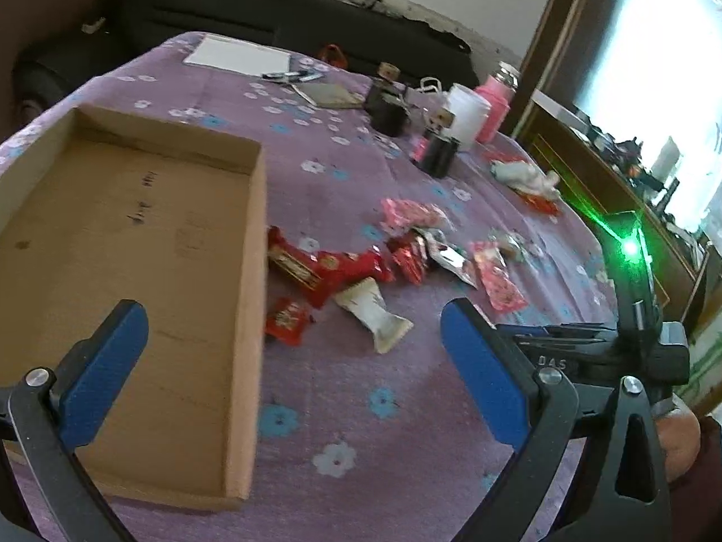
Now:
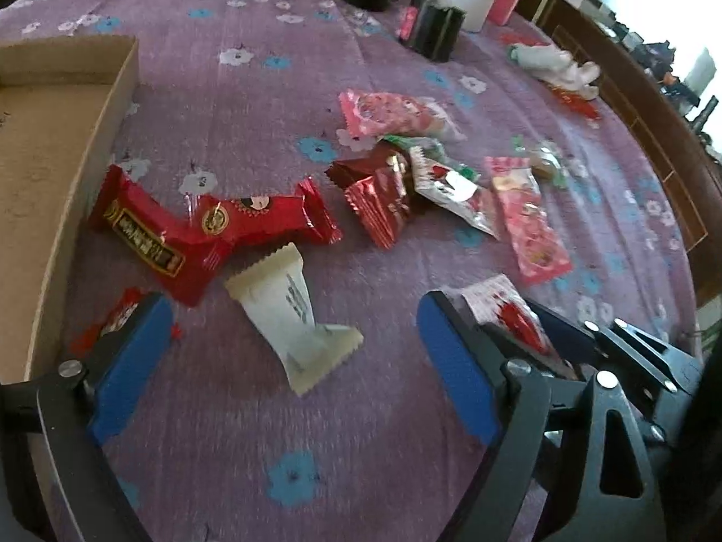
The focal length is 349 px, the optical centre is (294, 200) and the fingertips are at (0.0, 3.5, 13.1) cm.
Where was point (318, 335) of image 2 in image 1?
[391, 320]
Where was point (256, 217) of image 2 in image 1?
[352, 262]
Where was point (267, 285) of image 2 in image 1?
[361, 296]
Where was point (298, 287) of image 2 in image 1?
[378, 297]
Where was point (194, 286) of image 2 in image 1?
[320, 298]
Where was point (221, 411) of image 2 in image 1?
[340, 363]
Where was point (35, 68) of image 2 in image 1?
[177, 146]
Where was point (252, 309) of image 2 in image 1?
[355, 308]
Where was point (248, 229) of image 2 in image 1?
[348, 268]
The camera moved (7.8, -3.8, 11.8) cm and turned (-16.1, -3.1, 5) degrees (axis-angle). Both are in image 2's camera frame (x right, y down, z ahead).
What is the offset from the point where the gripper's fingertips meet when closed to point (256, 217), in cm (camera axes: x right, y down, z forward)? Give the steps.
In image 1: (352, 262)
Lens distortion: small
Corrected for the turn = (352, 262) rotated by (16.1, 3.1, -5) degrees = (372, 157)
Parallax in x = 372 - 256 = 116 px
Pixels from centre = 372 - 294 = 78 px
Depth = (focal length * move right - pixels from centre * move ahead) / parallax = (349 * 7.8 - 78 * 11.8) / 116 = (2722.2 - 920.4) / 116 = 1801.8 / 116 = 15.5 cm
Right of the camera = (x - centre x) * depth / focal length = (256 - 294) * 15.5 / 349 = -1.7 cm
Down from the camera = (y - centre y) * depth / focal length = (217 - 200) * 15.5 / 349 = 0.8 cm
Offset = (right, down, depth) - fingertips = (-1.7, 0.8, 15.5) - (0.0, 3.5, 13.1) = (-1.7, -2.7, 2.4) cm
Between the fingers? no
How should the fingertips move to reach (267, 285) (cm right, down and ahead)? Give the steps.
In image 1: (361, 296)
Lens distortion: small
Corrected for the turn = (361, 296) rotated by (16.1, 3.1, -5) degrees = (382, 189)
Parallax in x = 382 - 267 = 115 px
Pixels from centre = 382 - 294 = 88 px
Depth = (focal length * move right - pixels from centre * move ahead) / parallax = (349 * 7.8 - 88 * 11.8) / 115 = (2722.2 - 1038.4) / 115 = 1683.8 / 115 = 14.6 cm
Right of the camera = (x - centre x) * depth / focal length = (267 - 294) * 14.6 / 349 = -1.1 cm
Down from the camera = (y - centre y) * depth / focal length = (285 - 200) * 14.6 / 349 = 3.6 cm
Offset = (right, down, depth) - fingertips = (-1.1, 3.6, 14.6) - (0.0, 3.5, 13.1) = (-1.1, 0.1, 1.5) cm
Between the fingers? maybe
